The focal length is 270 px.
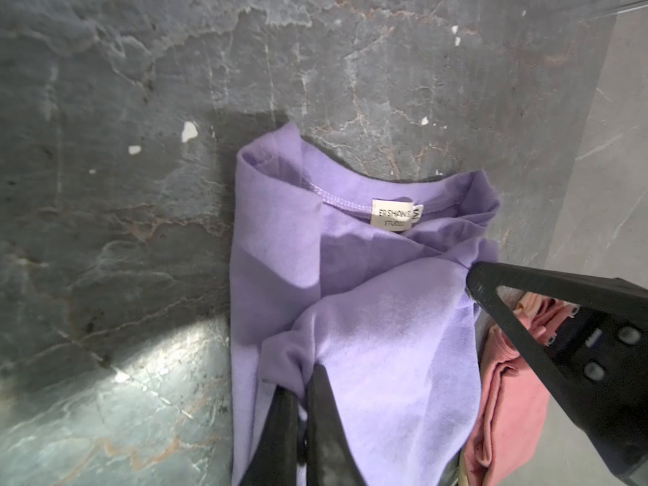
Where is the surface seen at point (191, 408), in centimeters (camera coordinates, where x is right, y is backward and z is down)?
(-5.3, -10.6, 6.1)

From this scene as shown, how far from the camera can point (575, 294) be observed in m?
0.14

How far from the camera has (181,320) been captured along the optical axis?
0.313 feet

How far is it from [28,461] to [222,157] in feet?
0.34

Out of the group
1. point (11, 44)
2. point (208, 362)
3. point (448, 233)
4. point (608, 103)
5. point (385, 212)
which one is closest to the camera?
point (11, 44)

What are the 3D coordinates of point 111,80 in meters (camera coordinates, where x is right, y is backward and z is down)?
(-0.057, -0.067, -0.040)

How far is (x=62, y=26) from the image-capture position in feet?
0.19

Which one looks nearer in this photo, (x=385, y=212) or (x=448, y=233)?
(x=385, y=212)

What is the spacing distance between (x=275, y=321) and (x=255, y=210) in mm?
43

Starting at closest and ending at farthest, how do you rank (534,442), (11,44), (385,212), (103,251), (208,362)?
(11,44) → (103,251) → (208,362) → (385,212) → (534,442)

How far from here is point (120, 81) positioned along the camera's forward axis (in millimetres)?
68

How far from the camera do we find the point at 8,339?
2.58 inches

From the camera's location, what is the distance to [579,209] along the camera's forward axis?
52.8 cm

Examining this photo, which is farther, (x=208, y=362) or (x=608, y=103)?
(x=608, y=103)

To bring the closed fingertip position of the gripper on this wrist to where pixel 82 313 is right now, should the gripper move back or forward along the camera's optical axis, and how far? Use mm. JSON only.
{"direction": "back", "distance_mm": 21}

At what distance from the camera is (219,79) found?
84mm

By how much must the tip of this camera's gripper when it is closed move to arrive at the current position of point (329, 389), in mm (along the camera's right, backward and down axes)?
(9, 14, -7)

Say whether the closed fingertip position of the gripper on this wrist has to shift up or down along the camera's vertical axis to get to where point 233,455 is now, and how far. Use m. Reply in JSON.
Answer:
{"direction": "down", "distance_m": 0.045}

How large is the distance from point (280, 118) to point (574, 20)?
404 millimetres

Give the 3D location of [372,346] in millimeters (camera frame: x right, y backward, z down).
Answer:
(21, -122, 42)

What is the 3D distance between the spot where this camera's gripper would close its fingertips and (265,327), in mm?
26

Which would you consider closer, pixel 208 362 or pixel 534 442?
pixel 208 362

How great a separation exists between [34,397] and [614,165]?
72.8 cm

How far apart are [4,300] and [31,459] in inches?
1.87

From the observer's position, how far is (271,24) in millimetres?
91

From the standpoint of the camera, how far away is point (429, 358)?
0.15 m

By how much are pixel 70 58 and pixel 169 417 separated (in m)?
0.11
